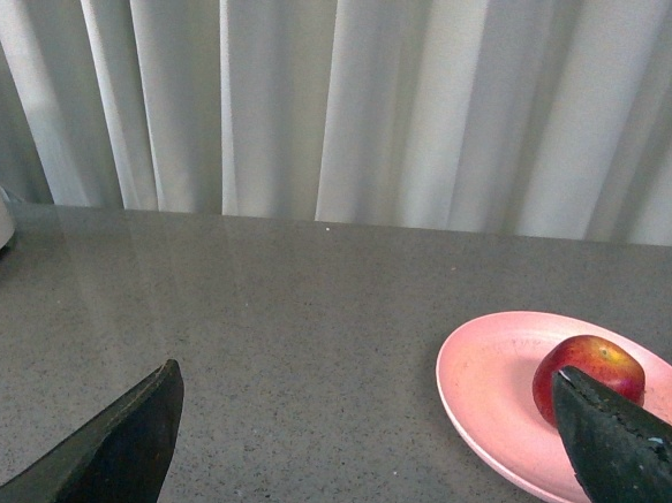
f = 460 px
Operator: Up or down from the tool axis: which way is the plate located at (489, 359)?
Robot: down
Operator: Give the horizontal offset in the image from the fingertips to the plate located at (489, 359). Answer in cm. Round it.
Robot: right: 16 cm
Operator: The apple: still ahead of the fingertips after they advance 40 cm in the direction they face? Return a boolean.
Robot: false
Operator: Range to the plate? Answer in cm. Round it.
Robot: approx. 46 cm
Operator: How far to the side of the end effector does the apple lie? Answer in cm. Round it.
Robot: right: 21 cm
